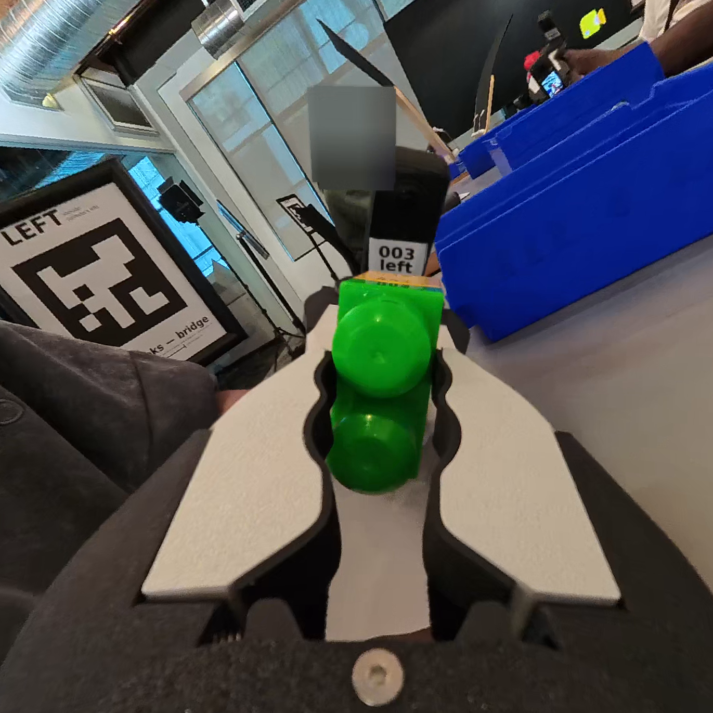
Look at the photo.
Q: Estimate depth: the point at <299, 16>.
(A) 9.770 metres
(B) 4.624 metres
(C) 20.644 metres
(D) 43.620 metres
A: (B) 4.624 metres
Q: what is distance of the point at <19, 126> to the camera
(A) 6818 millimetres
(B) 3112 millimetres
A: (B) 3112 millimetres
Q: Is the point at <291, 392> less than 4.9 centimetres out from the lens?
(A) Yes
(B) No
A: (B) No
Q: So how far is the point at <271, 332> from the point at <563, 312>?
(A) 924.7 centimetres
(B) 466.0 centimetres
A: (B) 466.0 centimetres
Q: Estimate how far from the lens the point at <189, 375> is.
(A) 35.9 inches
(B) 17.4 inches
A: (B) 17.4 inches
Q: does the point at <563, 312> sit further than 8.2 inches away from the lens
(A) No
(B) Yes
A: (B) Yes
